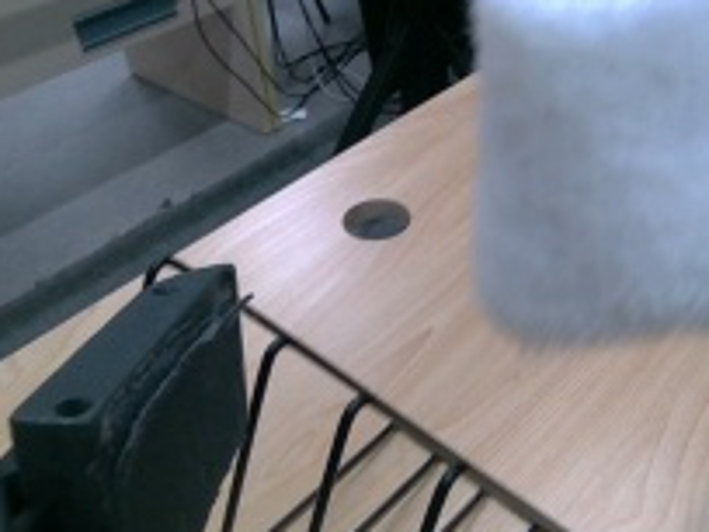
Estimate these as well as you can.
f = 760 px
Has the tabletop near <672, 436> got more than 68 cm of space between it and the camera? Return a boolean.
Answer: False
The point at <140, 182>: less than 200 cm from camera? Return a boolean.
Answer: True
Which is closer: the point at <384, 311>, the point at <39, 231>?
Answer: The point at <384, 311>.
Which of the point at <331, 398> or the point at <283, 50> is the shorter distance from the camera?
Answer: The point at <331, 398>.
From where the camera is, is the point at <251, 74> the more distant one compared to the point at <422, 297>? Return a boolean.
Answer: True
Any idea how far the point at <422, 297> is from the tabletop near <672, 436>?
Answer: 17.3 cm.
